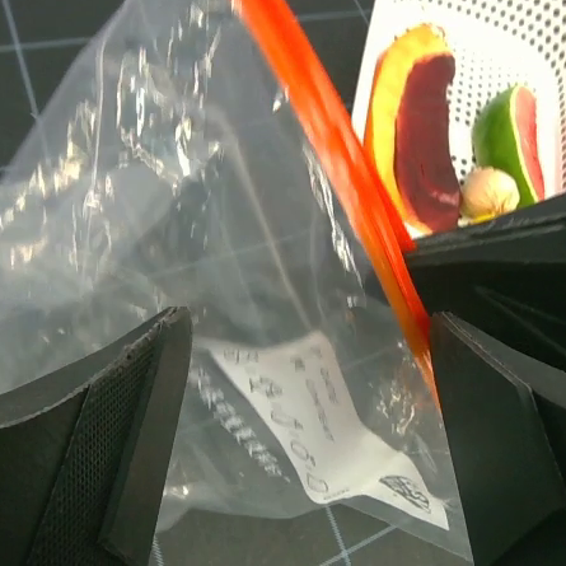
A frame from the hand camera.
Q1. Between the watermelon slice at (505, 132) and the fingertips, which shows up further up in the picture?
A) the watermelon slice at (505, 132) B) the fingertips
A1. A

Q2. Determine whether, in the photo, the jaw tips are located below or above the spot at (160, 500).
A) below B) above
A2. B

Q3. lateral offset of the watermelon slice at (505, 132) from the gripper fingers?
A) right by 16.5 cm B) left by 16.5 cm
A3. A

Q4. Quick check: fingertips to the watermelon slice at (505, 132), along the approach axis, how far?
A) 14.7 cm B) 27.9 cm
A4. B

